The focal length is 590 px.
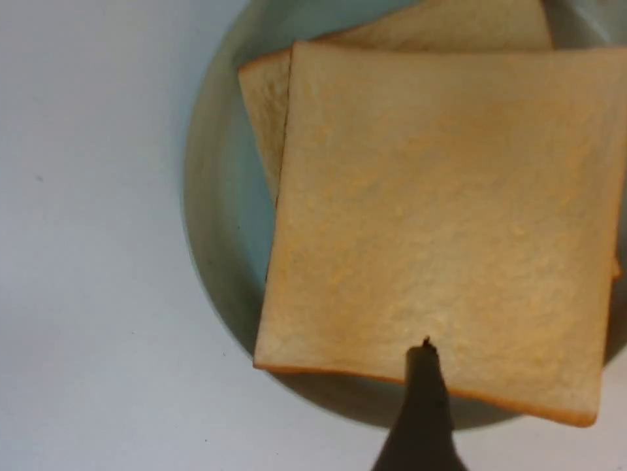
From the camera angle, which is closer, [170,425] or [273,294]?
[273,294]

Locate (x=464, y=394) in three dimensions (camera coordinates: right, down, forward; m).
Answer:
(0.049, 0.051, 0.189)

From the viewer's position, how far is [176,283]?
260 millimetres

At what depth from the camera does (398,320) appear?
196mm

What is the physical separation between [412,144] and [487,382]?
0.081 meters

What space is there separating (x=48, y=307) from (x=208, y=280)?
0.319ft

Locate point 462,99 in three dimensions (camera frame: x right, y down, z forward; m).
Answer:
(0.048, -0.044, 0.192)

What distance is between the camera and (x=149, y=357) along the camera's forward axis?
0.861ft

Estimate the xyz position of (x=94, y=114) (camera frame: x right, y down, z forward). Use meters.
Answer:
(-0.100, -0.055, 0.277)

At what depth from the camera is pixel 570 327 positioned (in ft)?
0.583

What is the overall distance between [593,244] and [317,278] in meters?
0.089

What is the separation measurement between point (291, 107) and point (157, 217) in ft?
0.297

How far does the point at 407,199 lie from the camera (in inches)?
7.74

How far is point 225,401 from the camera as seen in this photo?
0.250m

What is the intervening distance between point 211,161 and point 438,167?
9.7 centimetres

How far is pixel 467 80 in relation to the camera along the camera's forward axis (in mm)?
191

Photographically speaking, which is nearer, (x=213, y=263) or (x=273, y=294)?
(x=273, y=294)

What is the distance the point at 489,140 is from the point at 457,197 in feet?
0.067

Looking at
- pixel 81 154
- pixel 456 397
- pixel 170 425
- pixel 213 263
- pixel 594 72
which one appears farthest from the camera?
pixel 81 154

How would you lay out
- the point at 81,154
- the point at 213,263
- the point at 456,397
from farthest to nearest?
the point at 81,154 > the point at 213,263 > the point at 456,397

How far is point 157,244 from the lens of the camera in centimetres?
26.4

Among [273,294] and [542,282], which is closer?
[542,282]

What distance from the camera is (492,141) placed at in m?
0.188
